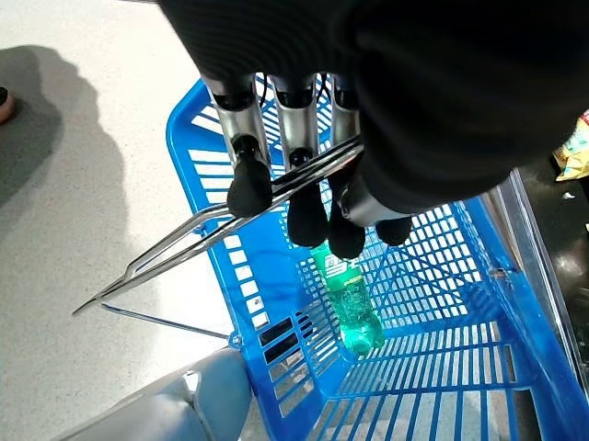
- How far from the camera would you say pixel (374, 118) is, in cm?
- Estimated at 6.2 cm.
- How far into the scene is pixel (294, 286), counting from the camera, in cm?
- 41.9 cm.
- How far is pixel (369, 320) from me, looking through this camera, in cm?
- That's 43.8 cm.
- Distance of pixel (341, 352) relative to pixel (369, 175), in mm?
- My estimate is 403 mm.
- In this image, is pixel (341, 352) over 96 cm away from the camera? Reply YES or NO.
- NO
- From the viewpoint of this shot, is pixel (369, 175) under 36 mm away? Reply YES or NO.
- NO
